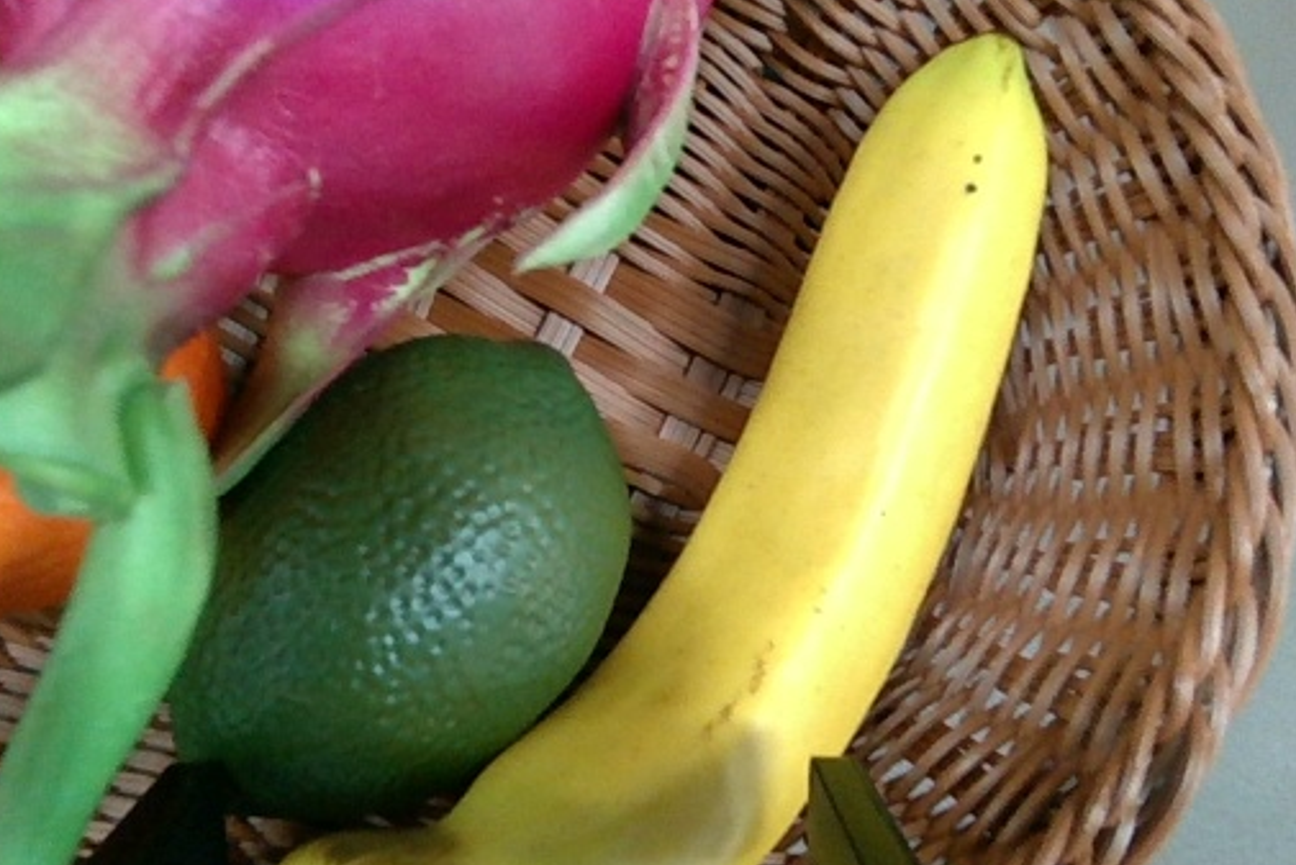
- If this photo were cut into a left photo and a right photo, which one, left or right, would the dark green avocado mostly fit into?
- Left
- Does the dark green avocado lie within pixel columns width / 2 to width?
- No
- Sweeping your gaze up the frame from its lower edge, which would you notice first, the dark green avocado or the pink dragon fruit seen at (322, 29)?
- The dark green avocado
- If you scatter-plot the objects' pixel coordinates on matplotlib's default y-up axes without inverting them, which of the dark green avocado or the pink dragon fruit seen at (322, 29) is plotted lower?
- The pink dragon fruit
